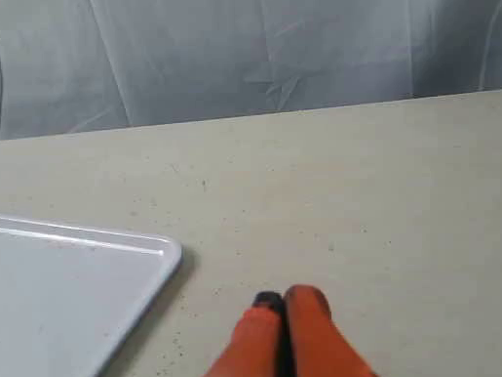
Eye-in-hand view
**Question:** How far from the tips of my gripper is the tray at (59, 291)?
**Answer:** From the fingertips, the distance to the tray at (59, 291) comes to 33.8 cm.

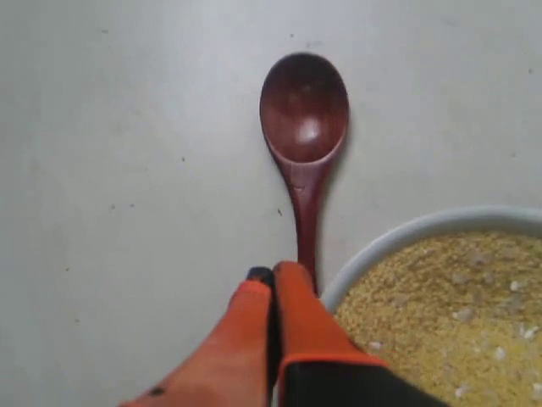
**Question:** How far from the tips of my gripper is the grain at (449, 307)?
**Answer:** From the fingertips, the distance to the grain at (449, 307) comes to 8.6 cm.

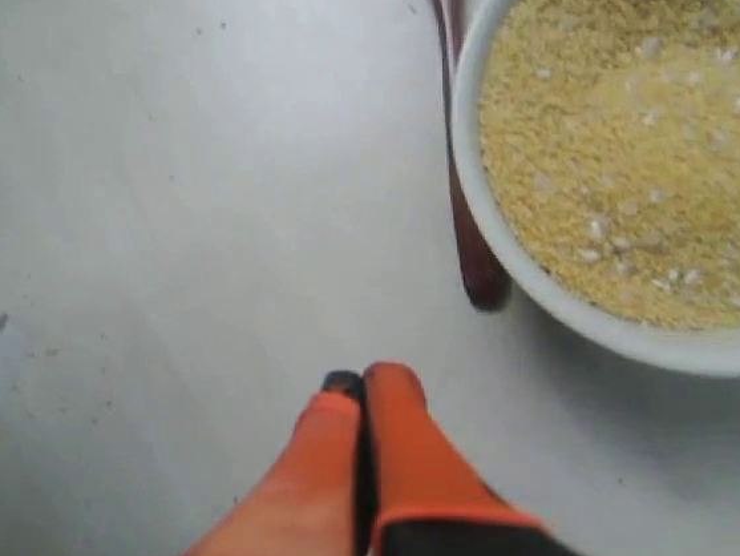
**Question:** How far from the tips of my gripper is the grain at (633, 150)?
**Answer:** From the fingertips, the distance to the grain at (633, 150) comes to 10.7 cm.

